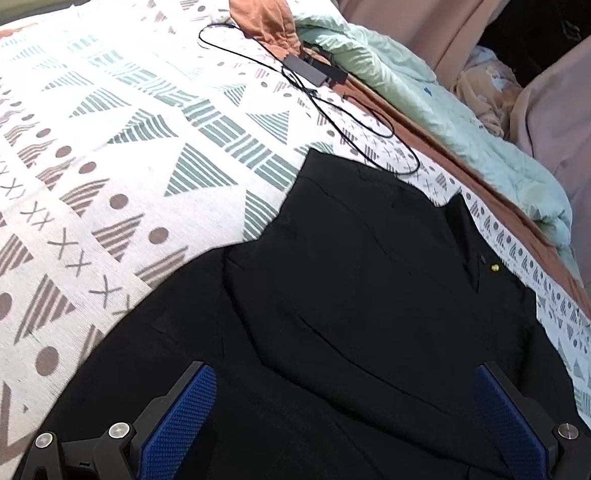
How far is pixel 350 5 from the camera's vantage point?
3.665 feet

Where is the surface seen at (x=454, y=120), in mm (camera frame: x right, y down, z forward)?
(511, -417, 895)

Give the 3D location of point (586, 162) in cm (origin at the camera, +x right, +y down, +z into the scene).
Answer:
(128.6, -41.2, 92.4)

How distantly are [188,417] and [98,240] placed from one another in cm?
15.5

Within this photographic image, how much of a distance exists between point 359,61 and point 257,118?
0.54m

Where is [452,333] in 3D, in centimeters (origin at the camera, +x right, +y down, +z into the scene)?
(15.5, 9.1, 27.3)

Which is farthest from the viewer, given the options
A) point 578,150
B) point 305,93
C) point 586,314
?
point 578,150

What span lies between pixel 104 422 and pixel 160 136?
255 mm

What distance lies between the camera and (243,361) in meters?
0.17

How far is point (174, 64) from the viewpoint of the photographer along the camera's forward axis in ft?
1.27

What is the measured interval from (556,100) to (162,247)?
4.841 ft

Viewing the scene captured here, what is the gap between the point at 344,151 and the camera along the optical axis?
442mm

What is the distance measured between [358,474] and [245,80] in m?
0.49

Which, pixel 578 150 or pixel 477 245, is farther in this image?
pixel 578 150

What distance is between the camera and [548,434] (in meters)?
0.05

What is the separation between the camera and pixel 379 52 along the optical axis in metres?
0.91

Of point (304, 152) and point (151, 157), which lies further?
point (304, 152)

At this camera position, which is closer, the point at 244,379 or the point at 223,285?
the point at 244,379

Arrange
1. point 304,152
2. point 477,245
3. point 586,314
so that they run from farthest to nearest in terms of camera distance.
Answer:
point 586,314 > point 477,245 > point 304,152

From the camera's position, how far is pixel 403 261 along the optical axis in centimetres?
30.7

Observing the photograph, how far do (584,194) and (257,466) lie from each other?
5.511 feet

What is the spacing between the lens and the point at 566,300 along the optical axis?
0.55 meters

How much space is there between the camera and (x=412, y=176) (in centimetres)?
49.4
